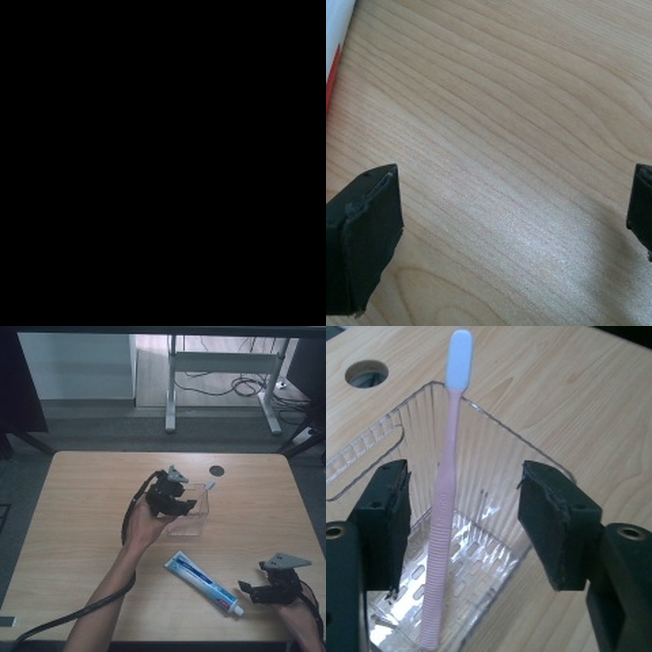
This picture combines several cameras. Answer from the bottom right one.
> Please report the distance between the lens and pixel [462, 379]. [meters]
0.144m.
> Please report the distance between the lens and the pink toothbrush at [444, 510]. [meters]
0.132m.
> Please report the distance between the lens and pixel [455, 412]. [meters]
0.146m.
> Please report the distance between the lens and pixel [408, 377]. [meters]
0.319m.
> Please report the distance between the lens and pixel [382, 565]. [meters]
0.080m.
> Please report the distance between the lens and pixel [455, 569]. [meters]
0.218m.
